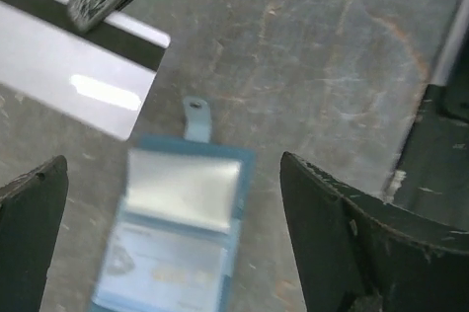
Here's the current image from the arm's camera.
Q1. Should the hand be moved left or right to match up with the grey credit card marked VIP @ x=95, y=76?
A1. left

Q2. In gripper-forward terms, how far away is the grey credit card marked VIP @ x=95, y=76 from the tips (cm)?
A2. 4.9

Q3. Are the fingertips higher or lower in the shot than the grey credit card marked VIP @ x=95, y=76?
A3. lower

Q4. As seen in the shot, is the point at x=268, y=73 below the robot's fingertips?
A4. no

